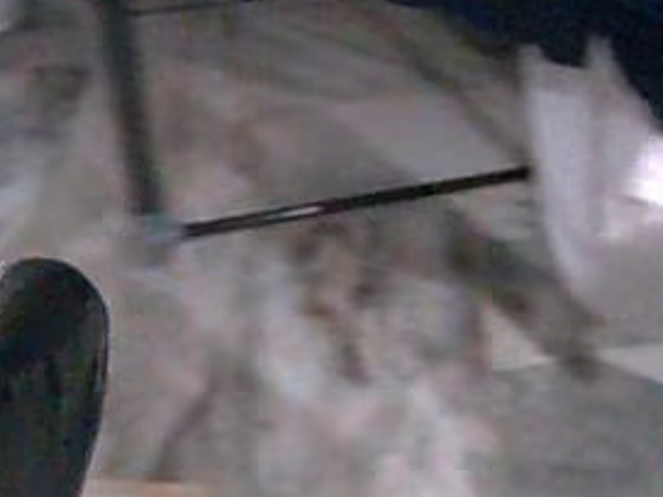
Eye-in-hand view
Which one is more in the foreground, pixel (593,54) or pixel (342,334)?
pixel (593,54)
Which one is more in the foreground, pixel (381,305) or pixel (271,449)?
pixel (271,449)
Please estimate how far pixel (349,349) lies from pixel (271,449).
roughly 0.165 metres
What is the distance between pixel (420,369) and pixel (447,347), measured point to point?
roughly 0.048 metres
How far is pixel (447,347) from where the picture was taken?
roughly 1.106 metres
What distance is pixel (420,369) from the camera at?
roughly 1.078 metres
